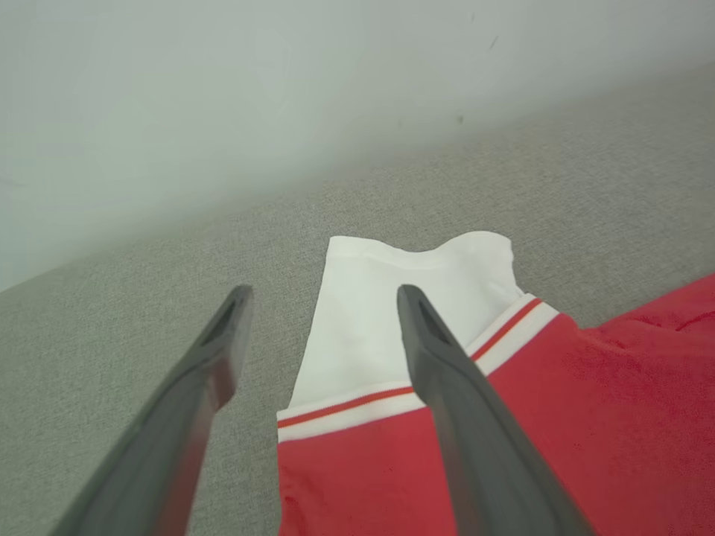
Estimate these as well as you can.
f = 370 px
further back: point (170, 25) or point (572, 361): point (170, 25)
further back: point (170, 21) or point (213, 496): point (170, 21)
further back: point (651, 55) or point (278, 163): point (651, 55)
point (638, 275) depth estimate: 8.6 inches
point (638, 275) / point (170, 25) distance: 15.7 inches
